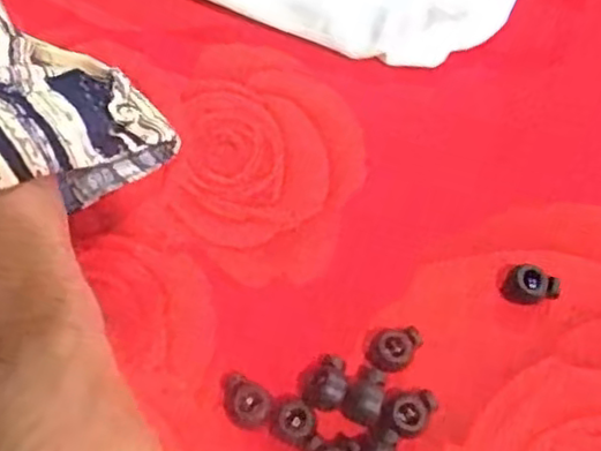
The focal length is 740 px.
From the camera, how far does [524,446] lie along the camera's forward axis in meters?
0.265

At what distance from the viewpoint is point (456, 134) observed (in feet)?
1.030

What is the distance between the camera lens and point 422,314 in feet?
0.934

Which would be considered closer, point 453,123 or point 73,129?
point 73,129

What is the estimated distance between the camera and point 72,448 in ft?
0.621

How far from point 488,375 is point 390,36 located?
0.149m

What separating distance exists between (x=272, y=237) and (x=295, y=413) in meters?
0.072

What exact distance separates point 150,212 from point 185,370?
0.215ft

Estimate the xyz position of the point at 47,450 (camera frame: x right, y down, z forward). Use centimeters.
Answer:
(-6.4, 5.7, 18.7)

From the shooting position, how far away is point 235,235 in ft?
0.964

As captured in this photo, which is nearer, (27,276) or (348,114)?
(27,276)

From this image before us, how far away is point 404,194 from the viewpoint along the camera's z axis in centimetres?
30.4

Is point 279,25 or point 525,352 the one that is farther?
point 279,25

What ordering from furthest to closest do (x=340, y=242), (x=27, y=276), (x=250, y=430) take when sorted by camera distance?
(x=340, y=242)
(x=250, y=430)
(x=27, y=276)

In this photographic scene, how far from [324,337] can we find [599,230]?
12.1 cm

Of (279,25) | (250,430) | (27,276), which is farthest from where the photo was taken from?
(279,25)

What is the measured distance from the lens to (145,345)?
27.2 cm

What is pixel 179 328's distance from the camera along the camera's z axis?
27.5 cm

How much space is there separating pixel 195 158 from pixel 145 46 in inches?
2.39

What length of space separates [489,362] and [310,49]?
15.4 centimetres

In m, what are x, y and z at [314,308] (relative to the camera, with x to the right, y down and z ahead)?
(0.005, 0.032, 0.284)

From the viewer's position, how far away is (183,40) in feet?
1.076

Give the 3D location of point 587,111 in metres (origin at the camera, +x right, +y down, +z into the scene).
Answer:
(0.126, -0.050, 0.327)
